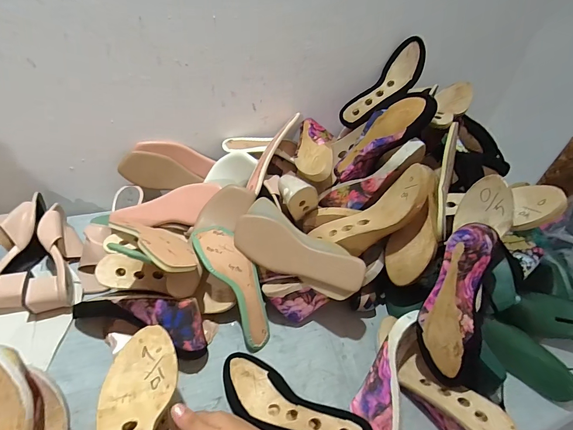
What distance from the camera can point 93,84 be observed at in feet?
1.955

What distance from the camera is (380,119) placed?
0.628m

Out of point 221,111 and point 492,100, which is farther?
point 492,100

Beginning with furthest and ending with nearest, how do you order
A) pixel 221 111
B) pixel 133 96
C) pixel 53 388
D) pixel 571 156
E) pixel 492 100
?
pixel 492 100
pixel 571 156
pixel 221 111
pixel 133 96
pixel 53 388

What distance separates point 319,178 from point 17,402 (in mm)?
533

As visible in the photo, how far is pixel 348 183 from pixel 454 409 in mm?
405

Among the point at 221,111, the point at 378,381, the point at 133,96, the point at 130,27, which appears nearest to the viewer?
the point at 378,381

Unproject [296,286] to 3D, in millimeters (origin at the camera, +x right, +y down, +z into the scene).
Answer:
(18, 125, 574)

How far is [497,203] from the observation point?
555mm

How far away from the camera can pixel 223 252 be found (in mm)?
579

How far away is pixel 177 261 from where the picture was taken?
505 mm

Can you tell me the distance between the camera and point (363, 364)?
22.18 inches

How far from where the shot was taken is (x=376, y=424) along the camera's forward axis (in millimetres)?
455

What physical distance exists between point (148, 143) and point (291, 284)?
42.3cm

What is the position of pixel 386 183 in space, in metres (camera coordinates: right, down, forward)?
(0.187, -0.058, 0.613)

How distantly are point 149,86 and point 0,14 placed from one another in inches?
8.87

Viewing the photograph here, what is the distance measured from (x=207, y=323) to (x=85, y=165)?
0.425 metres

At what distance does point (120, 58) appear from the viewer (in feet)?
1.918

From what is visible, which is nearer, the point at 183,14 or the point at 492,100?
the point at 183,14

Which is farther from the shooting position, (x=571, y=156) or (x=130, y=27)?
(x=571, y=156)

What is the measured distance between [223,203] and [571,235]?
30.90 inches

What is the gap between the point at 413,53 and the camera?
0.726 meters

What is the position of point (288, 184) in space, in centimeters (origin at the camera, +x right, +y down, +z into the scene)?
(0.4, -5.7, 60.6)
